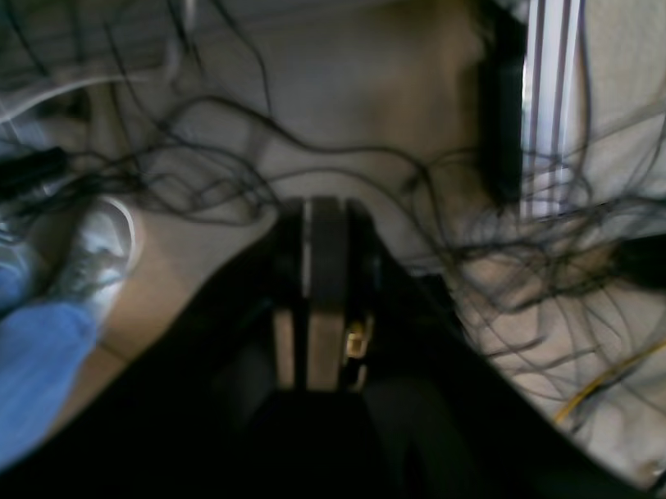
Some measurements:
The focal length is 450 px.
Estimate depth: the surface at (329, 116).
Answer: 26.1 centimetres
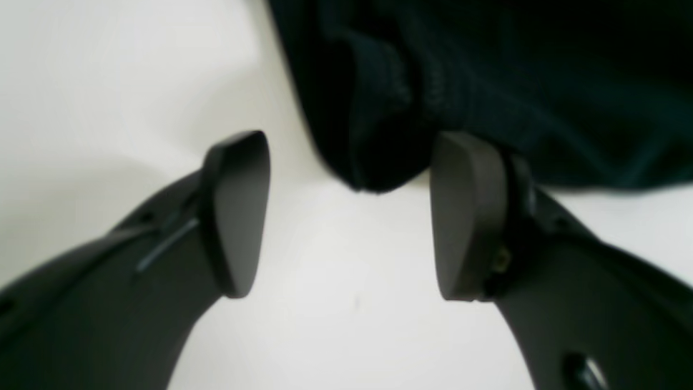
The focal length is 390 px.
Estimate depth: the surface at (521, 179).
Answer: 8.0 centimetres
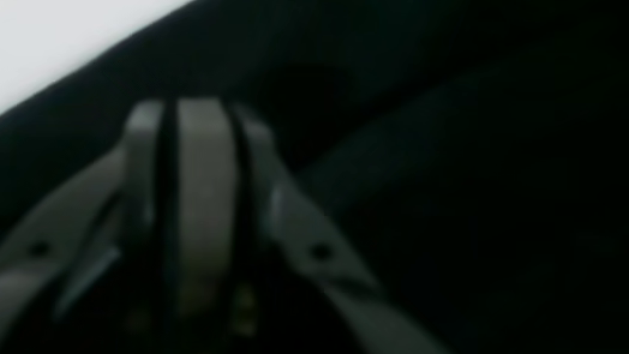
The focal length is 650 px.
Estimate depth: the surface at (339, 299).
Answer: 8.0 centimetres
